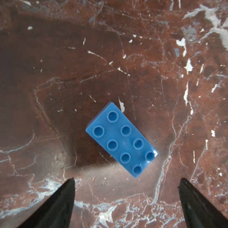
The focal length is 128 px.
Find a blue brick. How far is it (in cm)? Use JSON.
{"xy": [121, 139], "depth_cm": 11.2}
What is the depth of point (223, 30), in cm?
14.2
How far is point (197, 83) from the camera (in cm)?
14.3
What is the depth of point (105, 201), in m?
0.137
